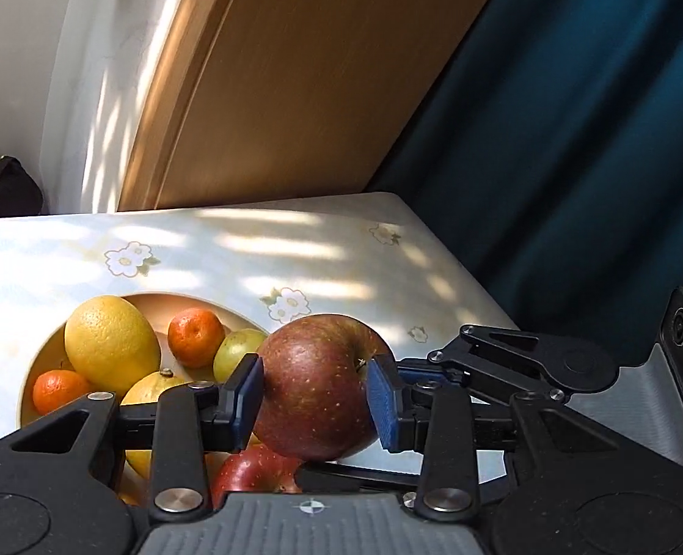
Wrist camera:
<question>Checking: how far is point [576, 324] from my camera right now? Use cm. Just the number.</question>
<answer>58.0</answer>
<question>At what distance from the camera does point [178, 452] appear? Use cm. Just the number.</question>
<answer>7.4</answer>
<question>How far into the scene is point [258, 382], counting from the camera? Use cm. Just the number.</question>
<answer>13.3</answer>
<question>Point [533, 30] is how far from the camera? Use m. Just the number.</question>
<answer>0.480</answer>
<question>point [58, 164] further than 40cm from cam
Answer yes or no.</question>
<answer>Yes.</answer>
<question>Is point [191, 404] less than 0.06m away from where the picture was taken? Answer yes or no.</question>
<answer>No.</answer>
